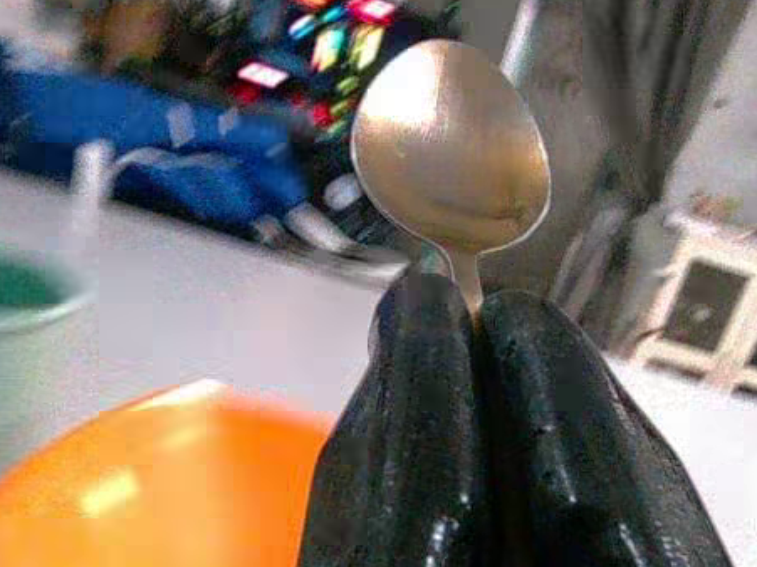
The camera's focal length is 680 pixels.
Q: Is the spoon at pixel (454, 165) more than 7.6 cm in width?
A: Nope
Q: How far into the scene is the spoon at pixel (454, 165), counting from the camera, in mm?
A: Approx. 132 mm
